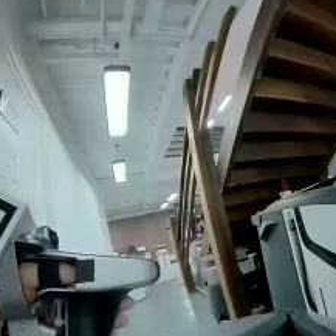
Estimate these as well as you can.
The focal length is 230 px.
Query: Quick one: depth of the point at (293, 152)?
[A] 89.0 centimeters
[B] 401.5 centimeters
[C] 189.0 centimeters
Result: C
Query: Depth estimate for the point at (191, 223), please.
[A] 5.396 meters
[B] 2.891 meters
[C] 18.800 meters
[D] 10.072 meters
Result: B
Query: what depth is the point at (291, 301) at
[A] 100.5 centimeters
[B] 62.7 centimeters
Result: A
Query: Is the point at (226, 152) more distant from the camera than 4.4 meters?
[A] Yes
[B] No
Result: B
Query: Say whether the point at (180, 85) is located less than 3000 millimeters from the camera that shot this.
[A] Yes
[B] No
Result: A
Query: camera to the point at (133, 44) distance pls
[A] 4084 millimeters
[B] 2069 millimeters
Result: B
